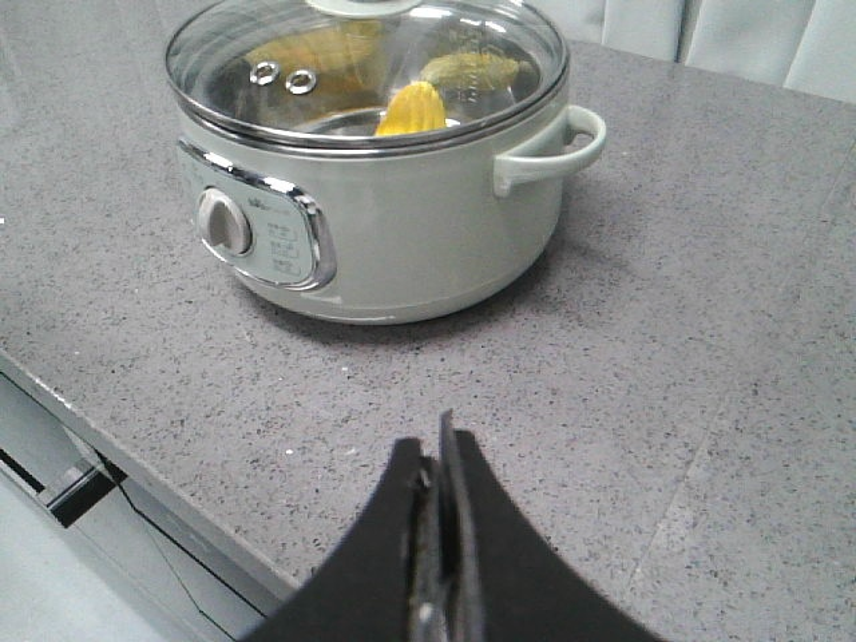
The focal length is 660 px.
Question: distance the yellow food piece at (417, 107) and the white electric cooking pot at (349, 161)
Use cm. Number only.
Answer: 15.3

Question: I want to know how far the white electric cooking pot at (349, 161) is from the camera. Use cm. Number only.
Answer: 31.9

